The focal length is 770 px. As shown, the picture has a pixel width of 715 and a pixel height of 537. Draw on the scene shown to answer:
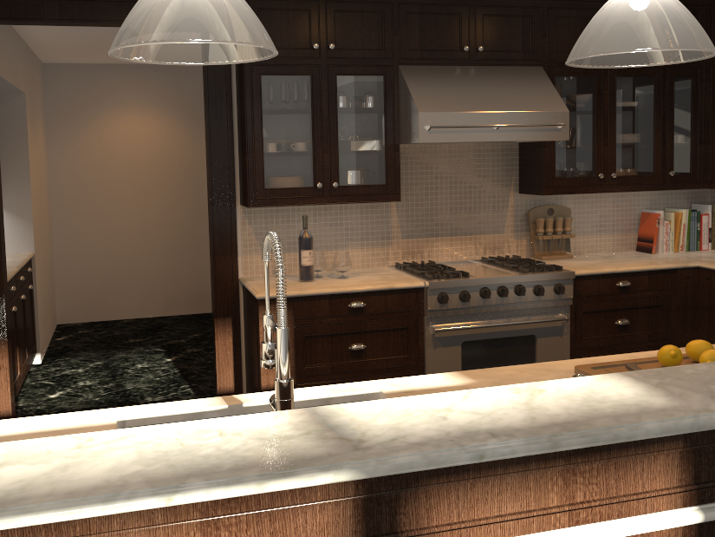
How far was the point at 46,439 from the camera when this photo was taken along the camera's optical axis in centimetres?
145

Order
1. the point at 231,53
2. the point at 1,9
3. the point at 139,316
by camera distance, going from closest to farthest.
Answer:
the point at 231,53, the point at 1,9, the point at 139,316

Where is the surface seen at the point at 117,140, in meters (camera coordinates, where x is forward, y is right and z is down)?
(7.58, -2.42, -1.28)

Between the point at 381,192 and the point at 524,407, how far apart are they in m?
2.96

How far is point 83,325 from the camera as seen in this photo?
7.58 meters

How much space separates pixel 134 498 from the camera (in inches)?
47.8

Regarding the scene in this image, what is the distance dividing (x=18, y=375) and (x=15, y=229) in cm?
138

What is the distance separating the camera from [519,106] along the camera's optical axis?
171 inches

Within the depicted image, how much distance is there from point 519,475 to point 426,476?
188 millimetres

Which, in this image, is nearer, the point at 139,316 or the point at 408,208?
the point at 408,208

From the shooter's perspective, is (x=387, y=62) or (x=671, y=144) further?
(x=671, y=144)

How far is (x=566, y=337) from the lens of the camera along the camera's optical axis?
4.56 metres

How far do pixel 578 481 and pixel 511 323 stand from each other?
295 centimetres

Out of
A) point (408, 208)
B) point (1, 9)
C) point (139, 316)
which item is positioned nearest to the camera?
point (1, 9)

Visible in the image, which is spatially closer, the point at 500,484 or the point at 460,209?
the point at 500,484

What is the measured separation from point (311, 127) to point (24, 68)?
117 inches

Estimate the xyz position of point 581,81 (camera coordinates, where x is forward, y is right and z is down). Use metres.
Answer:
(4.74, 1.40, -1.16)

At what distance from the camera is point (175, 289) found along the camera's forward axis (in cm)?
796

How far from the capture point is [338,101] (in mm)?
4306

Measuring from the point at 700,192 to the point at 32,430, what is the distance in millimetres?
4838

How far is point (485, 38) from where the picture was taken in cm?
452

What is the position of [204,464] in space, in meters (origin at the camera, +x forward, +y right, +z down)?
(1.32, -0.26, 0.33)

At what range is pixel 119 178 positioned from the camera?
25.1 ft
